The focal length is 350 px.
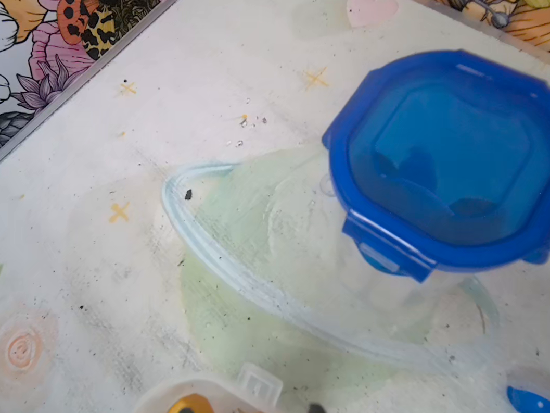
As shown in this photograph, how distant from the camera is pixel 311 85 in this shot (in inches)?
13.18

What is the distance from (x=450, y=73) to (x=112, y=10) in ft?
1.32

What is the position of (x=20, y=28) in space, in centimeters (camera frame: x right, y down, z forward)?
(-26.5, -17.1, 34.8)

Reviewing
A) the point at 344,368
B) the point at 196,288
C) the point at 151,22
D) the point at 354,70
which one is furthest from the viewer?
the point at 151,22

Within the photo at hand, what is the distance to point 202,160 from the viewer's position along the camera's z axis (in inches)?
12.48

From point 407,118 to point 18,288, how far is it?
328mm

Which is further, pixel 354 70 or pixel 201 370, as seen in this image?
pixel 354 70

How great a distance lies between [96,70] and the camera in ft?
1.24

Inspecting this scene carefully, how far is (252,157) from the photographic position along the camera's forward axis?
1.024 feet

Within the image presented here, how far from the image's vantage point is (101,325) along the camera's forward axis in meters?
0.27

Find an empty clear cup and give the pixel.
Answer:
[459,167]

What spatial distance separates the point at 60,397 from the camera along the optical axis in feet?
0.82

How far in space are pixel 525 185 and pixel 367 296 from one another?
0.15m

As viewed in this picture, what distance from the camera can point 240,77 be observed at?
0.35m

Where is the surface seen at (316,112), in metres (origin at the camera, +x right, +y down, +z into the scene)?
(0.035, -0.078, 0.323)

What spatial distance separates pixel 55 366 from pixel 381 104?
0.29 metres

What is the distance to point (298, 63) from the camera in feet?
1.14

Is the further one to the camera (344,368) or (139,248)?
(139,248)
